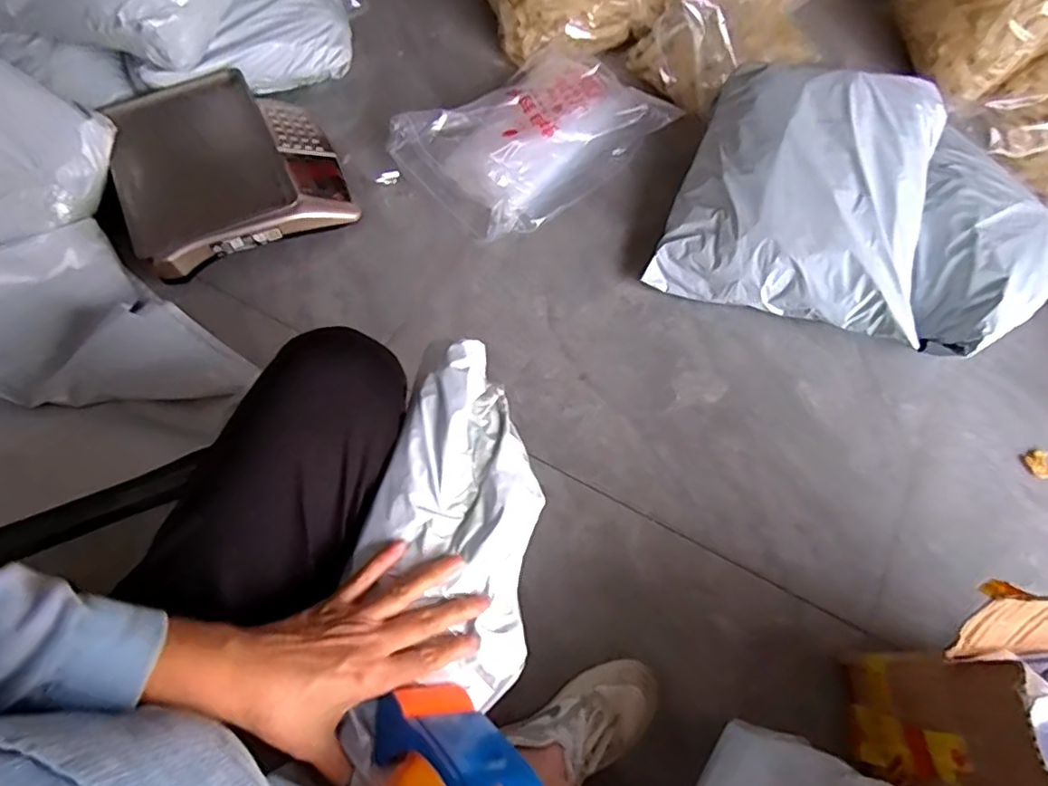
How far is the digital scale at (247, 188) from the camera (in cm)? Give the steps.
Edges: (120, 208), (329, 139)
Physical span ≈ 36.2 cm
Span in the image = sqrt((329 - 120)^2 + (208 - 139)^2) = 220 px
Focal length ≈ 590 px
Depth = focal length * physical span / span in the image = 590 * 36.2 / 220 = 97.1 cm
